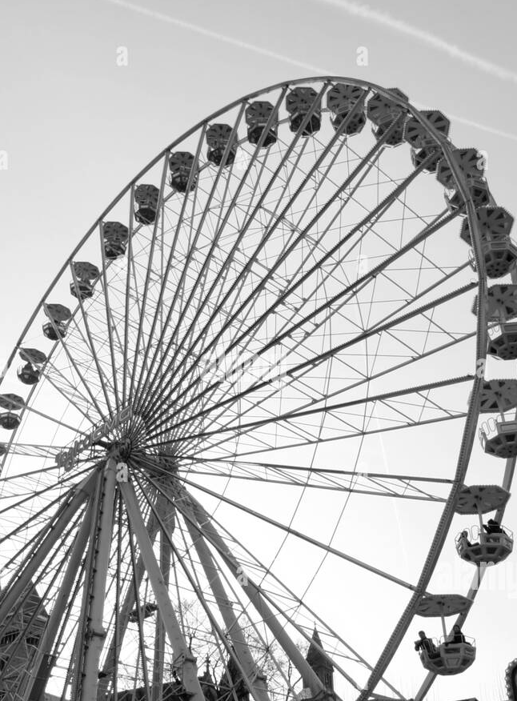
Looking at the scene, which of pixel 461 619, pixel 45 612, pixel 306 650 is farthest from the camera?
pixel 306 650

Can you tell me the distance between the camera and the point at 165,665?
72.6ft

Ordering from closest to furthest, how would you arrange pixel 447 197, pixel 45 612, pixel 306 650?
pixel 447 197 < pixel 45 612 < pixel 306 650

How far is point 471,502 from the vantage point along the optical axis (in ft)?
61.3

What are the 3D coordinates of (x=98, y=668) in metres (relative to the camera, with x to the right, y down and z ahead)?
(-3.21, 6.40, 19.11)

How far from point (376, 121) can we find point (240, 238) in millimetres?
4140

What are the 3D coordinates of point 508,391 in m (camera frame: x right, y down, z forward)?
(4.94, 0.82, 19.21)

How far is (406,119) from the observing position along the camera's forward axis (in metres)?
22.0

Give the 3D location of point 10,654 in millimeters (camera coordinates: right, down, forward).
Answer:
(-5708, 6969, 21795)

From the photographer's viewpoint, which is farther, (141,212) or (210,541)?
(141,212)

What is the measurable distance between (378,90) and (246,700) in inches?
1354

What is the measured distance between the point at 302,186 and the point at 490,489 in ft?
27.8

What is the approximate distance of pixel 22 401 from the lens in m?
29.1

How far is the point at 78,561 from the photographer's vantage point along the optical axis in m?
22.3

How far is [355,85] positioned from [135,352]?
8093mm

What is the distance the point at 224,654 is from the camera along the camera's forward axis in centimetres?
2103

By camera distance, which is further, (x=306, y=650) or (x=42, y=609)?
(x=306, y=650)

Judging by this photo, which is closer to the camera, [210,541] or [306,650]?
[210,541]

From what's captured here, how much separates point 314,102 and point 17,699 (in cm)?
1590

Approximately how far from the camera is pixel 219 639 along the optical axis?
19.7m

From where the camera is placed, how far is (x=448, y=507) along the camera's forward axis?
1694 centimetres

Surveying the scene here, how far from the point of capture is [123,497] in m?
21.8

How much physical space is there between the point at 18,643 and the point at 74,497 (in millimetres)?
3611
